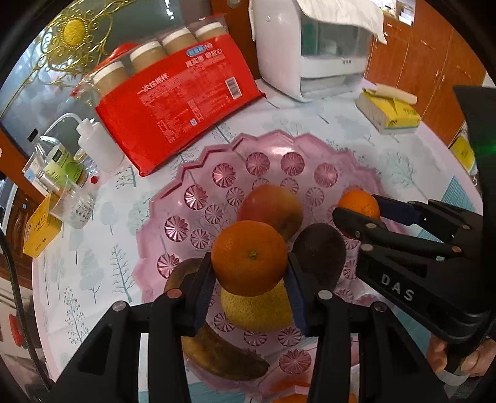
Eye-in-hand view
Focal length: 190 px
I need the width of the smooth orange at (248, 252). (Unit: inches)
about 1.6 inches
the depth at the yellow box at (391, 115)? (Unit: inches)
about 10.0 inches
